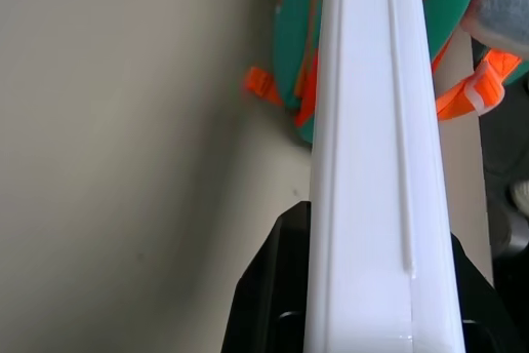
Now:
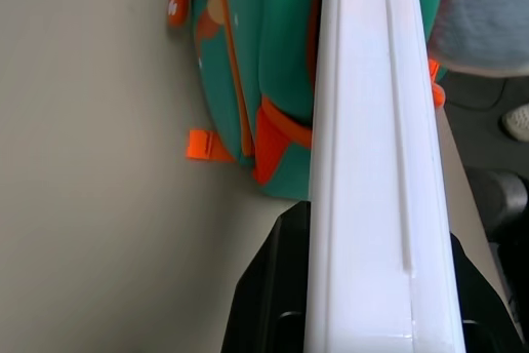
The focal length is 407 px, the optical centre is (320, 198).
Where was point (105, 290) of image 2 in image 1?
[136, 174]
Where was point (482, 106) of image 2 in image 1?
[494, 170]
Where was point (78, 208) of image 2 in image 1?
[134, 97]
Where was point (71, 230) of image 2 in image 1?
[122, 113]
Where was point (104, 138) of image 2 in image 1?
[174, 47]
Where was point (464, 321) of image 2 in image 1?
on the gripper
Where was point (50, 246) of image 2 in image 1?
[99, 120]
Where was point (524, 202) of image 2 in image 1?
[526, 242]
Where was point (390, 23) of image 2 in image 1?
moved
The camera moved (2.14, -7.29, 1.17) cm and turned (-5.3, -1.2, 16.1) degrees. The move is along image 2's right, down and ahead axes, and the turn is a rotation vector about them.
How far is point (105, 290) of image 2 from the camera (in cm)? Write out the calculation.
Match in image 1: (136, 174)
Lens distortion: small
Corrected for the turn = (136, 174) rotated by (5.3, 1.2, -16.1) degrees = (141, 188)
Shift in y = 188 − 290 = -102 px
Pixels from centre = 188 − 198 = -10 px
Depth = (focal length × move down − pixels from centre × move ahead) / shift = (407 × (-7.29) − (-10) × 1.17) / (-102) = (-2967.03 − (-11.7)) / (-102) = -2955.33 / (-102) = 29.0 cm
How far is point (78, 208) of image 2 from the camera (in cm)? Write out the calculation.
Match in image 1: (134, 97)
Lens distortion: small
Corrected for the turn = (134, 97) rotated by (5.3, 1.2, -16.1) degrees = (114, 113)
Shift in y = 113 − 208 = -95 px
Pixels from centre = 113 − 198 = -85 px
Depth = (focal length × move down − pixels from centre × move ahead) / shift = (407 × (-7.29) − (-85) × 1.17) / (-95) = (-2967.03 − (-99.45)) / (-95) = -2867.58 / (-95) = 30.2 cm
